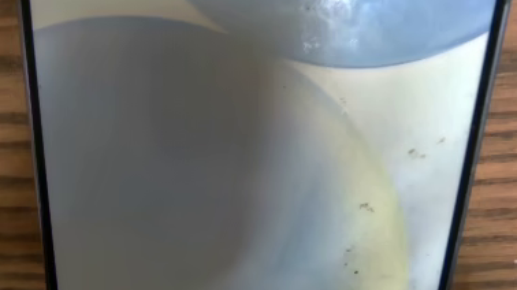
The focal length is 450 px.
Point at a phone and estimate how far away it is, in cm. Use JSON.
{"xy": [259, 75], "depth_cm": 7.3}
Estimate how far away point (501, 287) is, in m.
0.093
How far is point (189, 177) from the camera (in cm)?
7.8
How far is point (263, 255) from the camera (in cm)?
8.3
